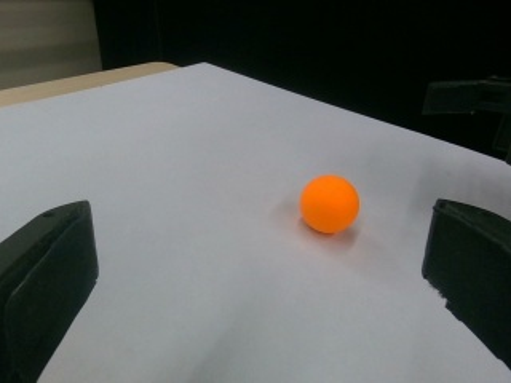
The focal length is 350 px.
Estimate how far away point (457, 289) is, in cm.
7.5
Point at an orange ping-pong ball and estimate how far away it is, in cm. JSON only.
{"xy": [329, 200], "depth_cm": 22.5}
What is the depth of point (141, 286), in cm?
19.2
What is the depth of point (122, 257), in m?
0.21
